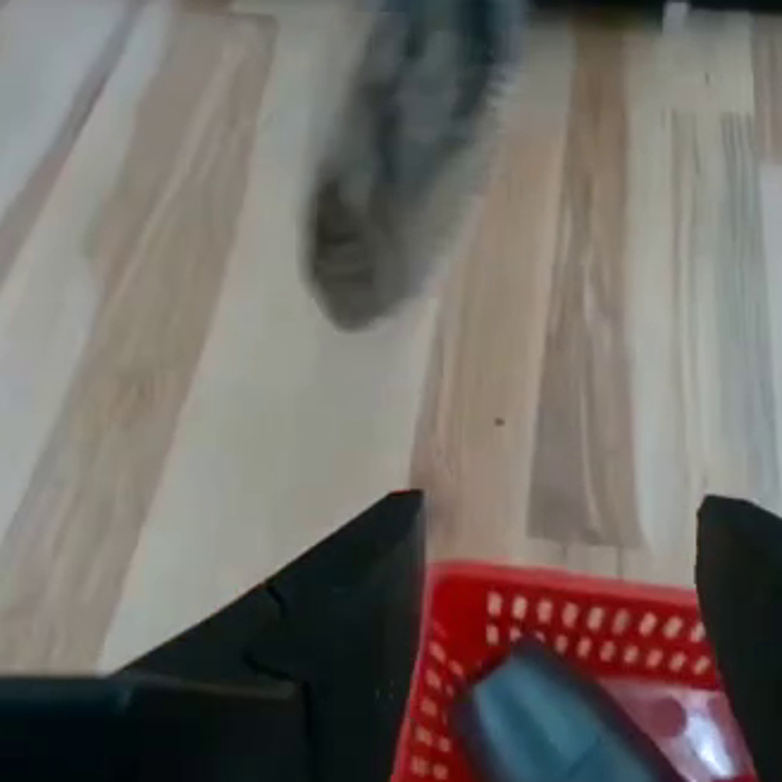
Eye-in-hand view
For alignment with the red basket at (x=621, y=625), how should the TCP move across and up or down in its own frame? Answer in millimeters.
Right by 26 mm, then down by 80 mm
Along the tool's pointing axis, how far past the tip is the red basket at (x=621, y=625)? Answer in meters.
About 0.079 m
